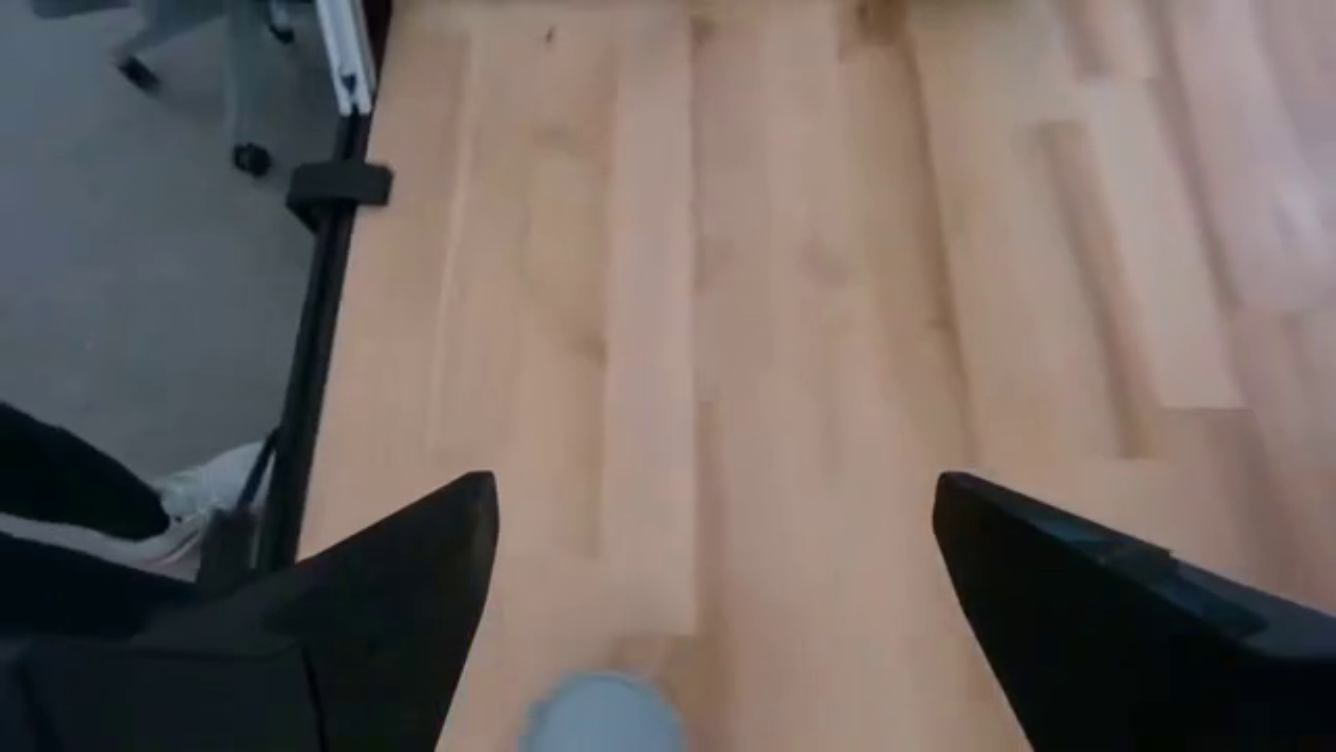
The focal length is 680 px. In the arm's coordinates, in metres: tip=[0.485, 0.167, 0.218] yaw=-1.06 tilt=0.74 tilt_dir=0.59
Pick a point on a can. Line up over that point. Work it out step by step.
Can: at (602, 717)
Going straight down, the gripper lands at: (721, 599)
Error right in the image: about -0.045 m
Error up in the image: about -0.046 m
Image right, in the arm's axes = (cos(yaw), sin(yaw)) = (cos(-1.06), sin(-1.06)) = (0.489, -0.872)
Image up, in the arm's axes = (-sin(yaw), cos(yaw)) = (0.872, 0.489)
Move = error right * image right + error up * image up = -0.045 * (0.489, -0.872) + (-0.046) * (0.872, 0.489) = (-0.062, 0.017) m
Goal = tip + move = (0.485, 0.167) + (-0.062, 0.017) = (0.423, 0.184) m
Distance to move = sqrt((-0.062)^2 + 0.017^2) = 0.064 m
Lined up before the move (within 0.02 m)? 0.064 >= 0.02, so no
